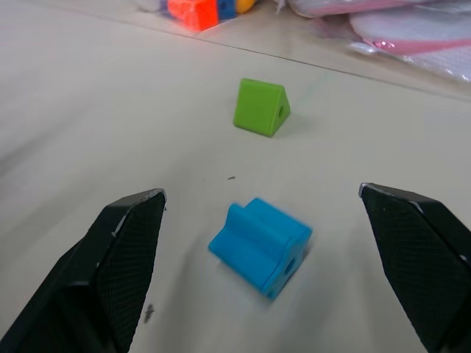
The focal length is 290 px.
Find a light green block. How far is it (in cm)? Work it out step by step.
Position in the image: (262, 109)
Endpoints: (237, 103), (289, 113)
Apparent size = sqrt((289 - 237)^2 + (113 - 103)^2) = 53 px
True size ≈ 3.7 cm
Distance from the camera = focal length * true size / apparent size = 290 * 3.7 / 53 = 20.2 cm
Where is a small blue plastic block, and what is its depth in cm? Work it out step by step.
Position in the image: (260, 243)
Endpoints: (225, 226), (298, 267)
Apparent size = sqrt((298 - 225)^2 + (267 - 226)^2) = 84 px
True size ≈ 3.4 cm
Distance from the camera = focal length * true size / apparent size = 290 * 3.4 / 84 = 11.7 cm
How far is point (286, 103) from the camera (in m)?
0.193
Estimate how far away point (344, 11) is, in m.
0.284
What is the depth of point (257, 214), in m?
0.117
